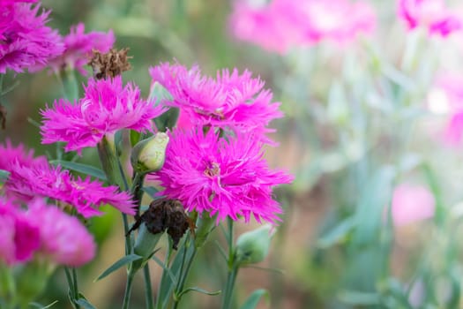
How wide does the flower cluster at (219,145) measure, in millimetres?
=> 45 millimetres.
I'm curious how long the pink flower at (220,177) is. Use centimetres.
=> 4.0 centimetres.
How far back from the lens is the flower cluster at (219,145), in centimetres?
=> 32.2 centimetres.
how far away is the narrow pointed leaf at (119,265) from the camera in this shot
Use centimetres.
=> 31.6 centimetres.
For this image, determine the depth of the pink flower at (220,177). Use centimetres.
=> 31.4 centimetres.
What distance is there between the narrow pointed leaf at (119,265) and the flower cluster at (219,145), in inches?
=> 2.0 inches.
